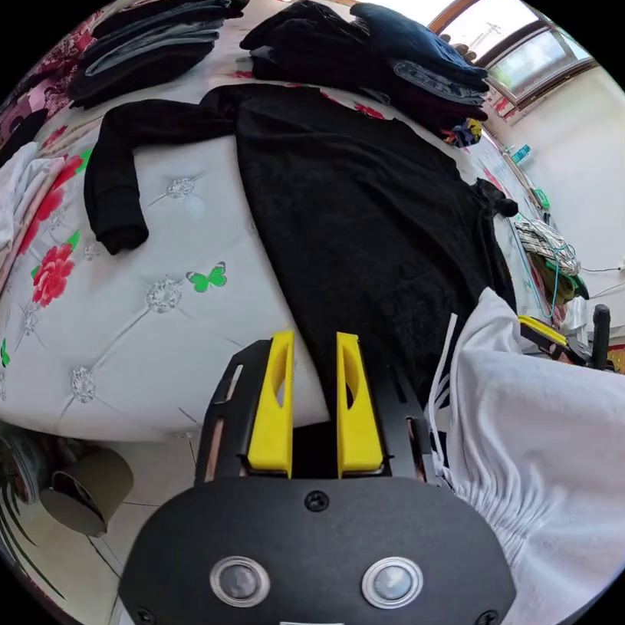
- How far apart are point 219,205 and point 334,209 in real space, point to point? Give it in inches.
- Best guess: 5.5 in.
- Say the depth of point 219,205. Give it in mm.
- That's 220 mm.
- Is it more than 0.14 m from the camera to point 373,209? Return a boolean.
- True
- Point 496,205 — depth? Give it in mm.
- That's 443 mm.
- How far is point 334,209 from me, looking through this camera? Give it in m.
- 0.260 m or so.
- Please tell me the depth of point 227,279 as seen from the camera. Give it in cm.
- Maybe 20.0 cm.
